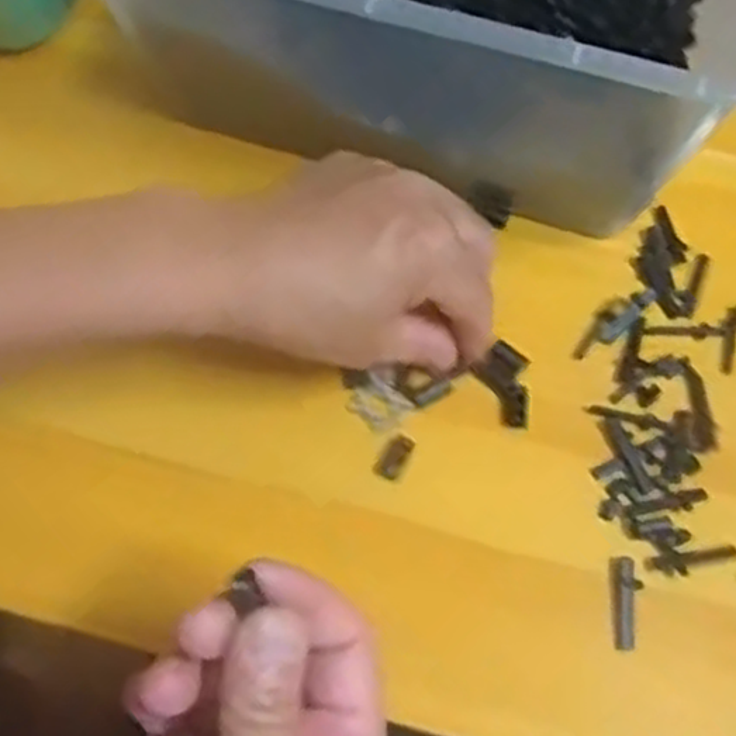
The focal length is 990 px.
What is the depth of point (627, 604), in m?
0.39
